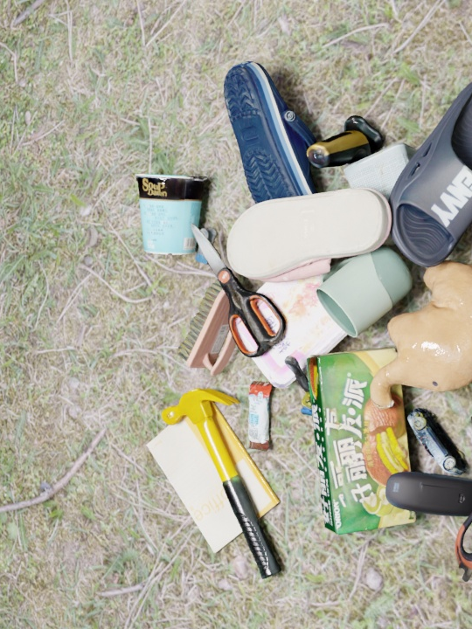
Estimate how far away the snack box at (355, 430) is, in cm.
108.1
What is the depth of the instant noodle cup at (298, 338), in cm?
115.2
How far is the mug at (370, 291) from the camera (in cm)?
105.7
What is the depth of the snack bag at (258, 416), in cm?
119.8
